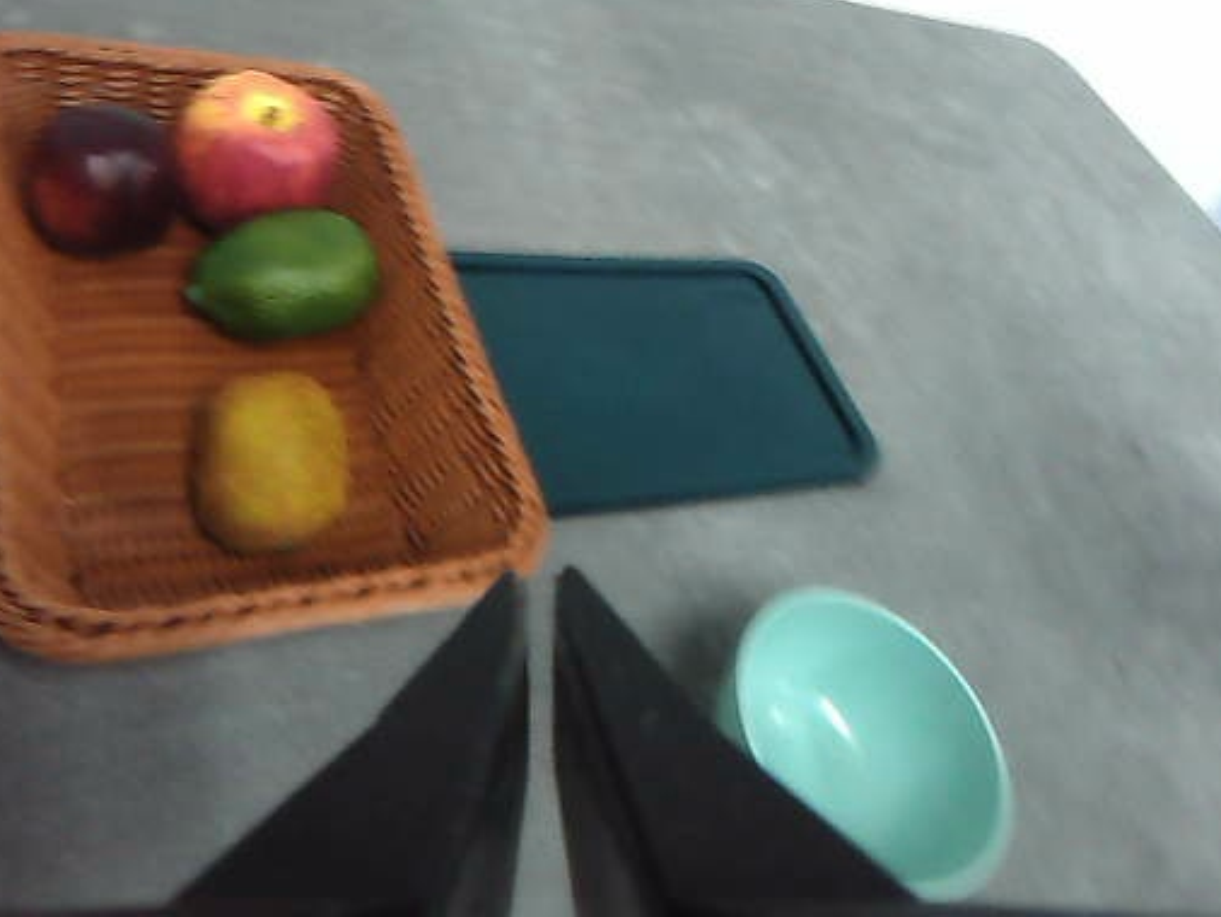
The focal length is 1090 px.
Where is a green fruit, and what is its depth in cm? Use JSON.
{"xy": [288, 271], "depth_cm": 45.7}
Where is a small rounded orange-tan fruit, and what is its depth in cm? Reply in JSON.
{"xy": [266, 462], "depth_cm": 39.5}
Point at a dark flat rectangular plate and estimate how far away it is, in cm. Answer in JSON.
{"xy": [659, 380], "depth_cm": 59.1}
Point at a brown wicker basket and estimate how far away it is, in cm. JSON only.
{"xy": [13, 553], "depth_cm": 33.2}
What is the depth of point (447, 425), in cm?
45.3
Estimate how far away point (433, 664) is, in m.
0.099
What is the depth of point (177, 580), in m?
0.404
